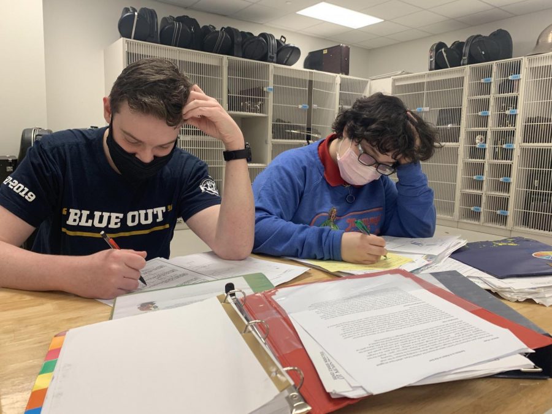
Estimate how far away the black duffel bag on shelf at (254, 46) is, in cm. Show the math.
Edges: (241, 47), (267, 47)
Actual size ≈ 26.5 cm
Size in pixels = 267 - 241 = 26 px
Focal length ≈ 400 px
Depth = focal length * actual size / size in pixels = 400 * 26.5 / 26 = 407.7 cm
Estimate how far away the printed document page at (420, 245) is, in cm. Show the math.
Edges: (385, 246), (464, 245)
Actual size ≈ 23.8 cm
Size in pixels = sqrt((464 - 385)^2 + (246 - 245)^2) = 79 px
Depth = focal length * actual size / size in pixels = 400 * 23.8 / 79 = 120.5 cm
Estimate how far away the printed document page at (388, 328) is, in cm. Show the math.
Edges: (274, 297), (533, 364)
Actual size ≈ 36.5 cm
Size in pixels = sqrt((533 - 274)^2 + (364 - 297)^2) = 268 px
Depth = focal length * actual size / size in pixels = 400 * 36.5 / 268 = 54.5 cm
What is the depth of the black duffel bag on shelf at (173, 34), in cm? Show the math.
Edges: (159, 33), (191, 33)
Actual size ≈ 29.1 cm
Size in pixels = 191 - 159 = 32 px
Depth = focal length * actual size / size in pixels = 400 * 29.1 / 32 = 363.8 cm
